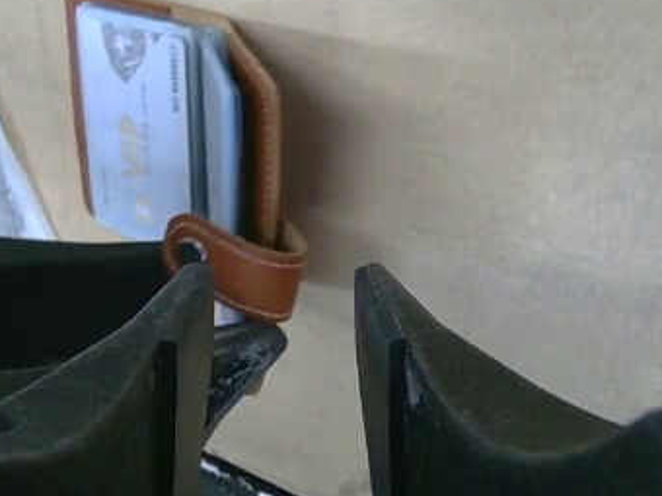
**Question:** How much lateral travel brings the tool tip in line with the card holder at pixel (x=257, y=267), in millimetres?
**Answer:** Close to 7 millimetres left.

**Question:** Estimate depth: the card holder at pixel (x=257, y=267). Use millimetres.
**Answer:** 202 millimetres from the camera.

